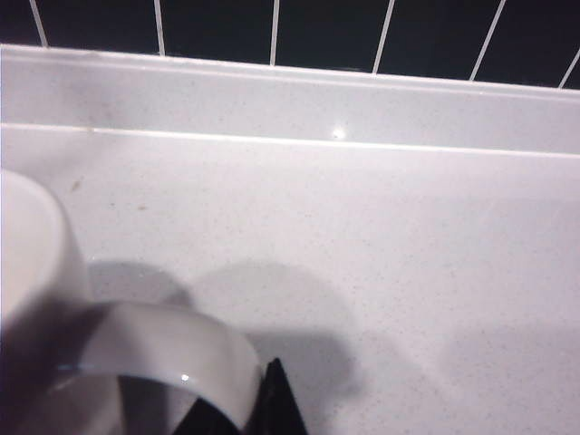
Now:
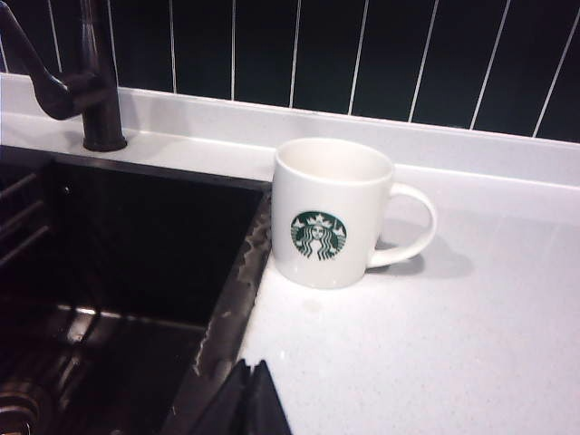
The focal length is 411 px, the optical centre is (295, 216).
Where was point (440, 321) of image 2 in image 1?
out of view
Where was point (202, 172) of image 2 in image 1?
out of view
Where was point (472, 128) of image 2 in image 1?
[376, 71]
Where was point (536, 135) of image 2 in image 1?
[474, 77]
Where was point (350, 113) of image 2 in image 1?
[163, 52]
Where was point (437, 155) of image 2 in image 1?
[323, 120]
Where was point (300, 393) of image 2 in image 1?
out of view
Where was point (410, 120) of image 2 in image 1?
[273, 63]
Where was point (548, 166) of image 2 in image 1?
[490, 125]
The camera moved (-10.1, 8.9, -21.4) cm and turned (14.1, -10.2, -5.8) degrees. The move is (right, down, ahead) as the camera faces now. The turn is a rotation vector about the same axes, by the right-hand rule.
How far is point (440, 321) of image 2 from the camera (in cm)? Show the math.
Match in image 1: out of view, so can't triangulate
Depth: about 29.2 cm
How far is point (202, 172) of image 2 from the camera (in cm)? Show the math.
Match in image 1: out of view, so can't triangulate
Depth: about 46.2 cm
